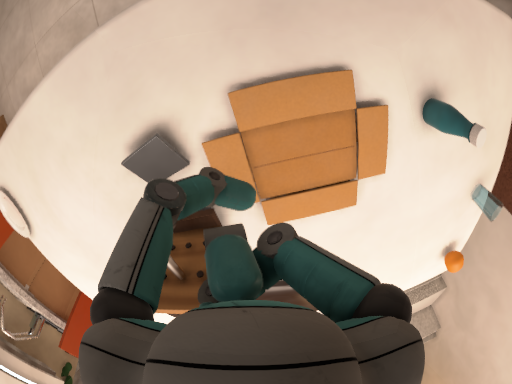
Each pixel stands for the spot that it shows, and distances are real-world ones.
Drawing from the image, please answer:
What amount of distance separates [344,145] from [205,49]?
0.256m

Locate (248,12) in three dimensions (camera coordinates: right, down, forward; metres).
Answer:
(-0.010, -0.240, 0.204)

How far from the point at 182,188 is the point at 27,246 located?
7.254 feet

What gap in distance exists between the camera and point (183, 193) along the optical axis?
0.102 metres

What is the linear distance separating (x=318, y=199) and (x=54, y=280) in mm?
2329

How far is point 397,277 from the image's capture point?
611mm

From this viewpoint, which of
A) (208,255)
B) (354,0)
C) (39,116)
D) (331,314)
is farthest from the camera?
(39,116)

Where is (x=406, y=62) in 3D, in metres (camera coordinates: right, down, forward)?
(0.248, -0.213, 0.230)

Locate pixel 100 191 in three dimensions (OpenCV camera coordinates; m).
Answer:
(-0.335, -0.001, 0.361)

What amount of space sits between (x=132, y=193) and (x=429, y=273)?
111.8cm

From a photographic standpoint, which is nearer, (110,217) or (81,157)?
(81,157)

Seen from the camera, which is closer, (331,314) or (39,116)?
(331,314)

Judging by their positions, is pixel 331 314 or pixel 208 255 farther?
pixel 208 255

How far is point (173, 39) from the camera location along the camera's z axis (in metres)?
0.220

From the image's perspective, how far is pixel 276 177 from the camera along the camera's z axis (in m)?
0.342

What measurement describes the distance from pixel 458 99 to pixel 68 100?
764mm

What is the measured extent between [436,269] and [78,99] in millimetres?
1299

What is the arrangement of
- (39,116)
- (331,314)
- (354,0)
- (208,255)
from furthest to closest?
(39,116)
(354,0)
(208,255)
(331,314)

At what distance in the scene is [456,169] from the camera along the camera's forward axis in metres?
0.347

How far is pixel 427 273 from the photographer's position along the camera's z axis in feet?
2.106

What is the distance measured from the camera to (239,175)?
330 millimetres

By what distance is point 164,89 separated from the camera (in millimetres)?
262

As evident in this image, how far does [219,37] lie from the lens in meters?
0.224
